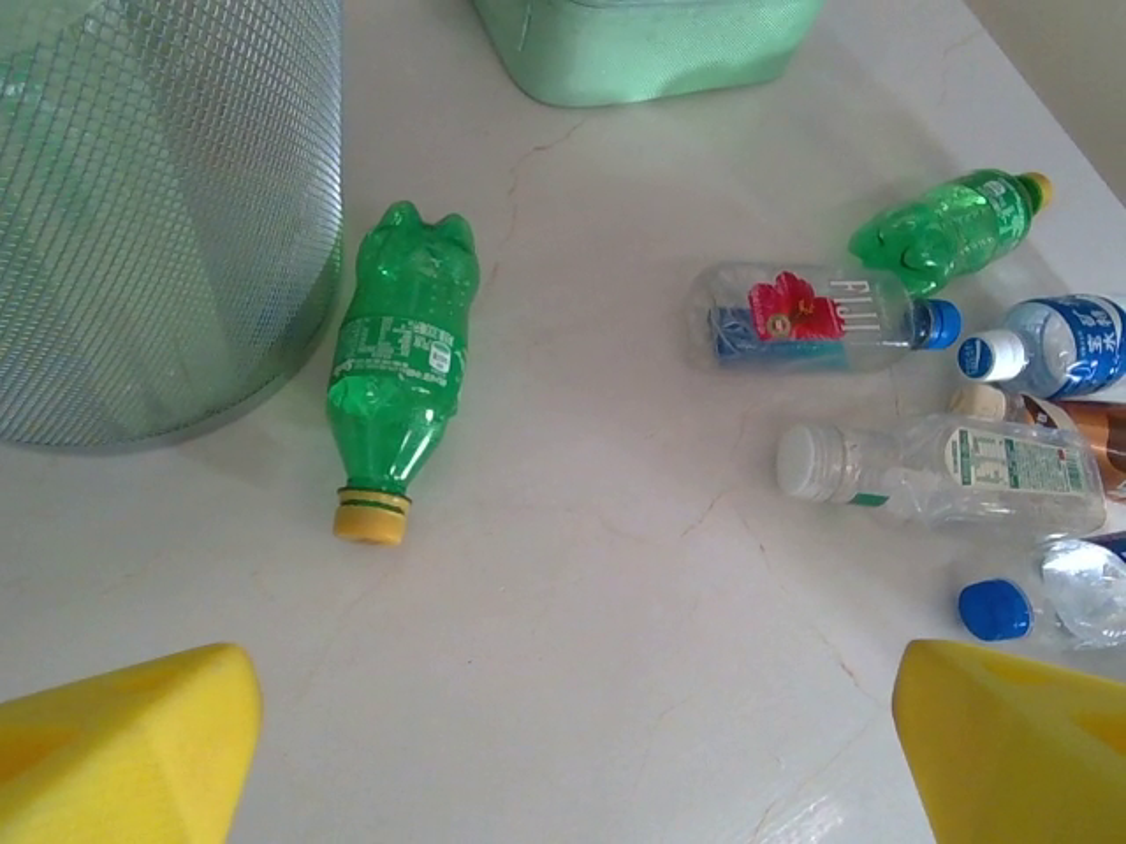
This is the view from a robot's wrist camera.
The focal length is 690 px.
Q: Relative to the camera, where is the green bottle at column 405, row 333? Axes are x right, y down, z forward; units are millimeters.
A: [-69, -39, 304]
